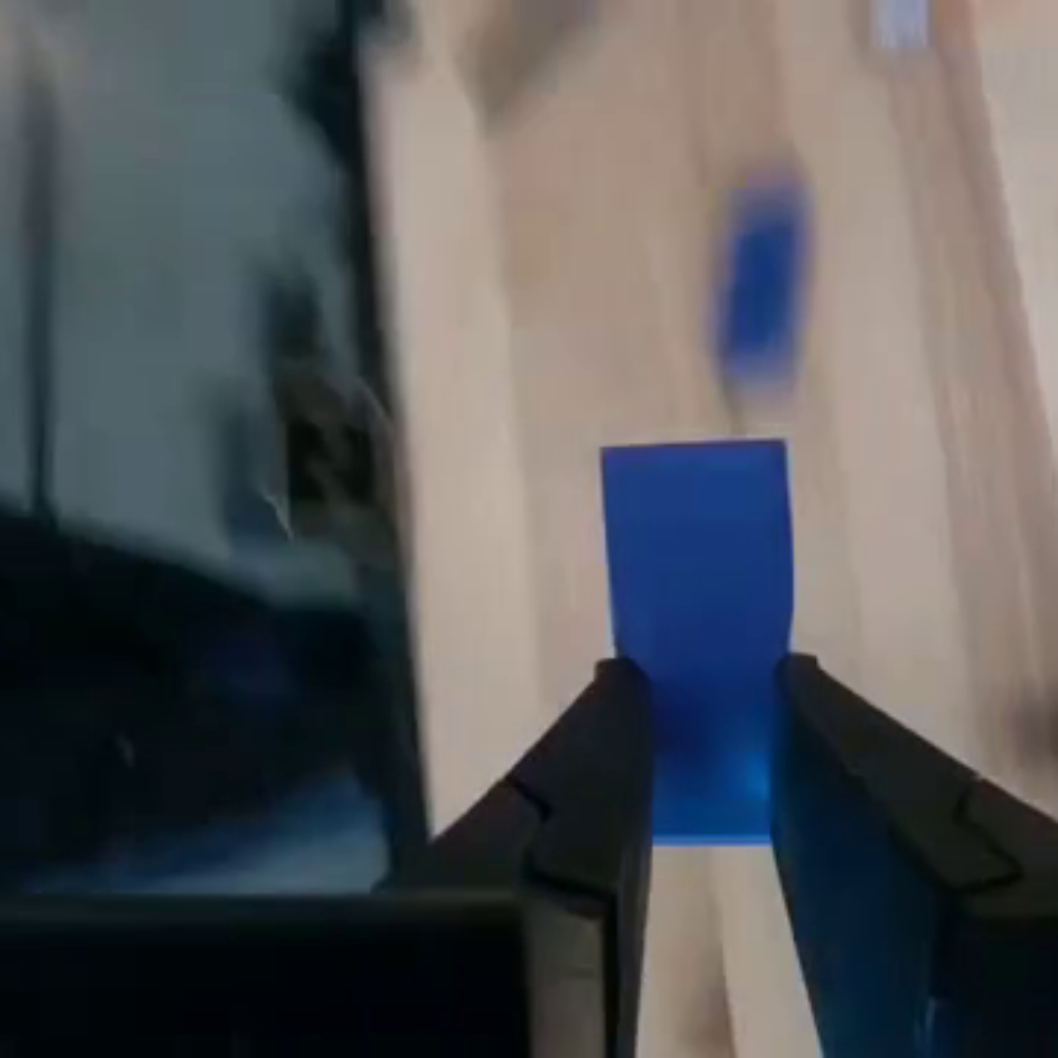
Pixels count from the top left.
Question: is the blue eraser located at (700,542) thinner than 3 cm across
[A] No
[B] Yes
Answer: B

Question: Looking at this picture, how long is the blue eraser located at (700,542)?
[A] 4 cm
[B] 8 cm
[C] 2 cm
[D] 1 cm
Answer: A

